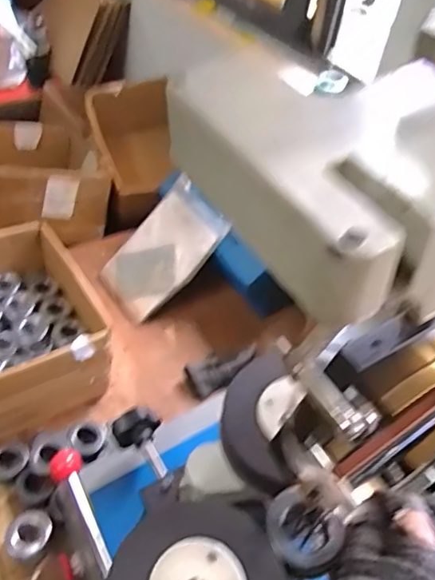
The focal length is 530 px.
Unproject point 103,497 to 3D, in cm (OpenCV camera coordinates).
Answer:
(-14.7, 25.9, 66.1)

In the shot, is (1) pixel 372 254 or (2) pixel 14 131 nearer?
(1) pixel 372 254

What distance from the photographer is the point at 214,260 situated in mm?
1086

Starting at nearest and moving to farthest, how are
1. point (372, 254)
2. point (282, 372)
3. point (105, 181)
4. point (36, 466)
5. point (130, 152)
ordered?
point (372, 254) < point (282, 372) < point (36, 466) < point (105, 181) < point (130, 152)

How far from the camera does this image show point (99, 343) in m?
0.858

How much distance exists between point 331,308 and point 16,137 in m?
1.314

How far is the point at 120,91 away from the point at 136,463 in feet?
3.397

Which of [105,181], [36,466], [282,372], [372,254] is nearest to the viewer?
[372,254]

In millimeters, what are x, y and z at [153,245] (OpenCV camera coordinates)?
(-147, -99, 1155)

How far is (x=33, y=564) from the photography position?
758 mm

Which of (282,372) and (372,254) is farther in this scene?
(282,372)

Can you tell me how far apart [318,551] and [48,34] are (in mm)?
1853

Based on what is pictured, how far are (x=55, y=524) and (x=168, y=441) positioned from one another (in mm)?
240

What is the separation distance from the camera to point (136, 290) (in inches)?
44.02

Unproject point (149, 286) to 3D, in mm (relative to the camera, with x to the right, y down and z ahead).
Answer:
(-150, -9, 1110)

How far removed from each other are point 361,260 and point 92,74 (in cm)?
180.1

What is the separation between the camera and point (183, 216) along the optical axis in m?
1.131

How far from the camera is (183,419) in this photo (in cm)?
72.2

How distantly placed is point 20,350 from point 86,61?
3.684ft

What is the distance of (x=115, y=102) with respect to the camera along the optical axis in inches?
55.07

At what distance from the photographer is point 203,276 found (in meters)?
1.100

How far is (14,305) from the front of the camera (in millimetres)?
991
